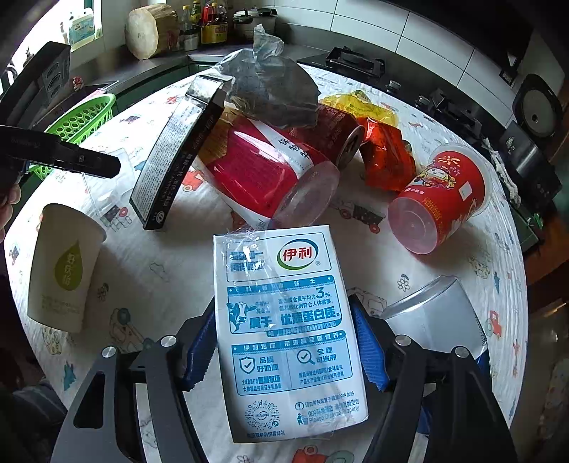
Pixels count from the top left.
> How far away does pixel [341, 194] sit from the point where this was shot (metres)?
0.209 m
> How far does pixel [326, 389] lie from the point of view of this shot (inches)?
3.1 in
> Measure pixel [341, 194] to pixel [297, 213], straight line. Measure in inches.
3.8 in
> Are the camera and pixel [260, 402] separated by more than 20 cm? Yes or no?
no
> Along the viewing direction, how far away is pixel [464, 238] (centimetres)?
20.6 cm
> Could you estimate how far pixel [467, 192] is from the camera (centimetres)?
14.4 cm
